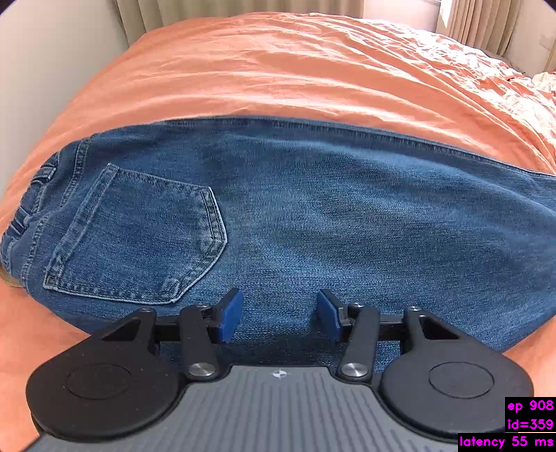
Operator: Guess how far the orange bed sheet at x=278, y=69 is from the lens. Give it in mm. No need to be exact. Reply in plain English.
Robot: Looking through the camera, the orange bed sheet at x=278, y=69 is about 379mm away.
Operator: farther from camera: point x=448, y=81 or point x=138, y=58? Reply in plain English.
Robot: Of the two, point x=448, y=81 and point x=138, y=58, the farther is point x=138, y=58.
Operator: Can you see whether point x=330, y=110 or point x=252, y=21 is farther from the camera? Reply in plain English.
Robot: For point x=330, y=110 versus point x=252, y=21, the deeper object is point x=252, y=21.
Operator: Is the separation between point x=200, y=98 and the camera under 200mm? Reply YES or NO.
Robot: NO
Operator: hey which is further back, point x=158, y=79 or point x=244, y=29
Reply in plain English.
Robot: Of point x=158, y=79 and point x=244, y=29, the more remote from the camera is point x=244, y=29.
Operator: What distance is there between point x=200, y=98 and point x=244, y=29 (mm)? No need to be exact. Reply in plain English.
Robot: The distance separating point x=200, y=98 and point x=244, y=29 is roughly 438mm.
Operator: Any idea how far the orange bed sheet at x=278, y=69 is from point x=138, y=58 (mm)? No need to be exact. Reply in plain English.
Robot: Taking depth into account, the orange bed sheet at x=278, y=69 and point x=138, y=58 are 410mm apart.
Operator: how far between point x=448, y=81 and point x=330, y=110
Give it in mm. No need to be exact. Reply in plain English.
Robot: Taking depth into account, point x=448, y=81 and point x=330, y=110 are 373mm apart.
